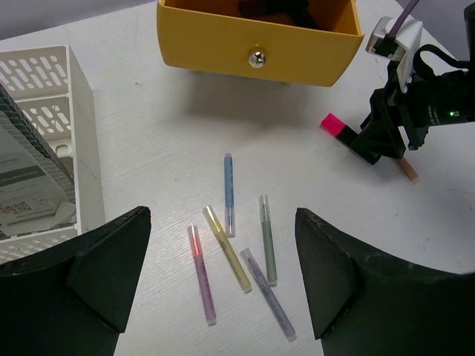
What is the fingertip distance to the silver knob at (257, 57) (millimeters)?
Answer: That's about 236mm.
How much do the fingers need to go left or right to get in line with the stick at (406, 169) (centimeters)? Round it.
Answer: I'd say 28cm to the right.
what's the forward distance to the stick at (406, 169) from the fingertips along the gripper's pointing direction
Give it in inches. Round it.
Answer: 9in forward.
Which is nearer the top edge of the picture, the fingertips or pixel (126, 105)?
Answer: Pixel (126, 105) is nearer the top of the picture than the fingertips.
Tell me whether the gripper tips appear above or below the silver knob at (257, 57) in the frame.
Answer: The gripper tips appear below the silver knob at (257, 57) in the frame.
